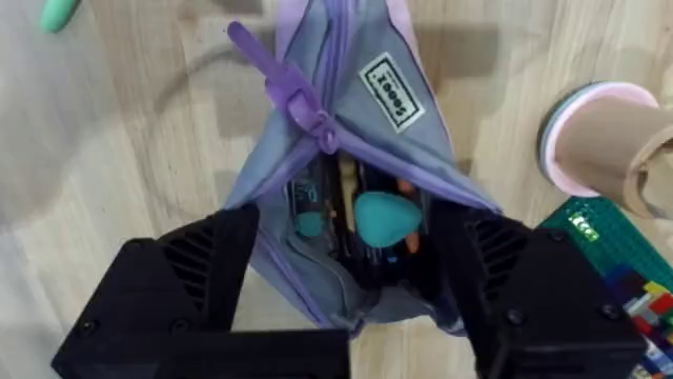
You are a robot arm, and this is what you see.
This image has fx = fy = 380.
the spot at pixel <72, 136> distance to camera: 24.6 cm
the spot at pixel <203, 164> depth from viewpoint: 26.0 cm
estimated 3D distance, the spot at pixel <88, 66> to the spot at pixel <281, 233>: 15.6 cm
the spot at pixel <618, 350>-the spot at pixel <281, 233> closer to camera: the spot at pixel <618, 350>
